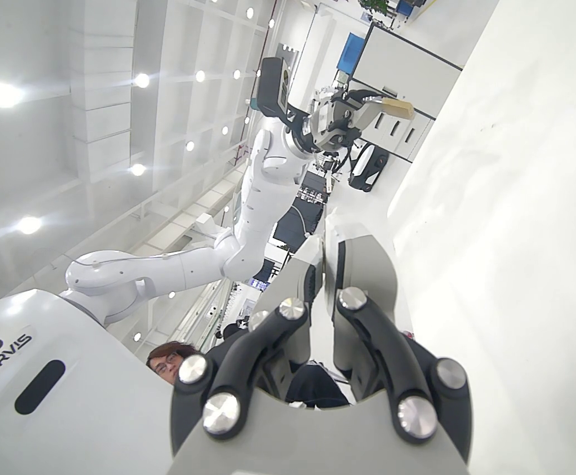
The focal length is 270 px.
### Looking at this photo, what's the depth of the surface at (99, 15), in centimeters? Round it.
271 cm or so.

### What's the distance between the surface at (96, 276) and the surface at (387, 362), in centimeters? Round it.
That's roughly 59 cm.

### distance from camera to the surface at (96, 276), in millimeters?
Its depth is about 512 mm.

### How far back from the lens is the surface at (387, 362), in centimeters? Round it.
Estimated at 7 cm.

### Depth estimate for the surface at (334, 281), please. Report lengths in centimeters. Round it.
I'd estimate 11 cm.

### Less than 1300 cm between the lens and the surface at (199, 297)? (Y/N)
Y

